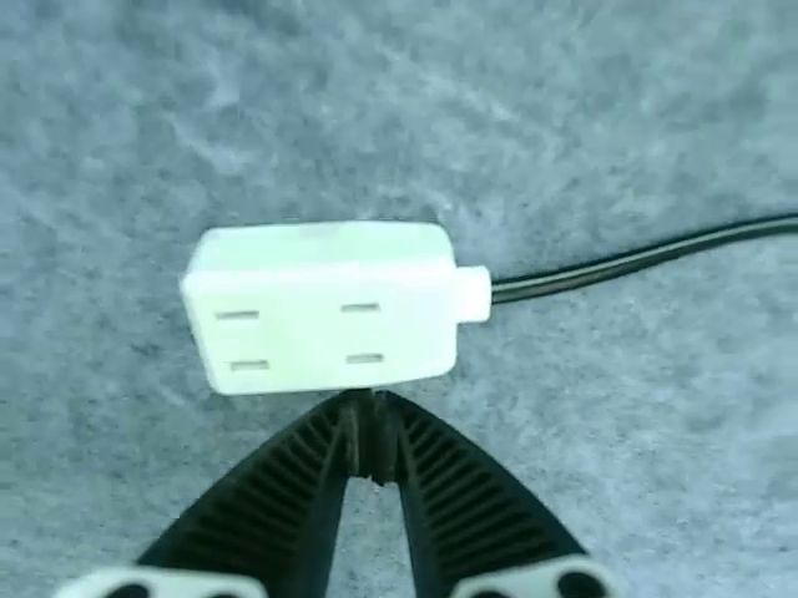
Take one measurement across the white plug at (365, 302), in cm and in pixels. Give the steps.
Actual size ≈ 6.7 cm
Edge pixels: (187, 313), (490, 296)
Size in pixels = √((490 − 187)² + (313 − 296)²) = 303 px
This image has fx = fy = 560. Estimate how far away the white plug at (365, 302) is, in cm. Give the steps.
Distance = focal length × actual size ÷ size in pixels = 560 × 6.7 ÷ 303 = 12.4 cm
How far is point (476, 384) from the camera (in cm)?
15.2
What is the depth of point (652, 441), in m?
0.163
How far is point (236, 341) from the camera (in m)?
0.127
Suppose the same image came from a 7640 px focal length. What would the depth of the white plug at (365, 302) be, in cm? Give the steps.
Distance = focal length × actual size ÷ size in pixels = 7640 × 6.7 ÷ 303 = 168.9 cm
